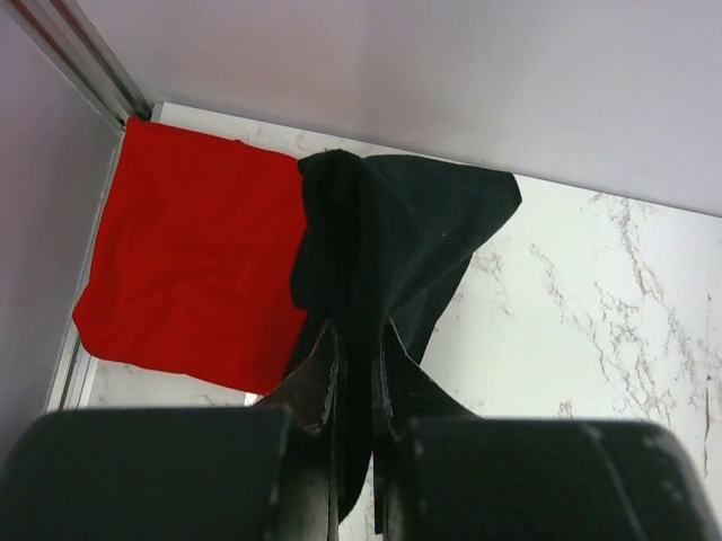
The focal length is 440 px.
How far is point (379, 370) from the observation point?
97 millimetres

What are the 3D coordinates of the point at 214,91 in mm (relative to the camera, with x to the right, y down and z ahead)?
(-136, -162, 392)

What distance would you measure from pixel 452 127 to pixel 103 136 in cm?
31.6

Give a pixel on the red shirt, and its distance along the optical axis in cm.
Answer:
(193, 264), 37.4 cm

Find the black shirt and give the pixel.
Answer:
(389,244)

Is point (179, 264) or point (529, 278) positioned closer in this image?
point (179, 264)

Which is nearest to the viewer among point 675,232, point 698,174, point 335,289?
point 335,289

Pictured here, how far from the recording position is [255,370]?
14.79 inches

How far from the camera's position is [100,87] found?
14.40 inches

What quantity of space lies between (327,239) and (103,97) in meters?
0.35

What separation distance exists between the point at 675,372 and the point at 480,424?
1.717ft

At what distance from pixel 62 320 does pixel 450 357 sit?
1.148ft

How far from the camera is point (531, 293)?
1.444ft

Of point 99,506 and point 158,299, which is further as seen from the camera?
point 158,299

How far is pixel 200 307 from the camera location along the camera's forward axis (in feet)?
1.22

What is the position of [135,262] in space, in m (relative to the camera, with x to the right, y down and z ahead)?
(-0.192, -0.009, 0.364)

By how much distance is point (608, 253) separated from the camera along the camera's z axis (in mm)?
457

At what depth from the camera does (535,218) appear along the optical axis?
1.485 ft

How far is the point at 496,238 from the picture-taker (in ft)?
1.46
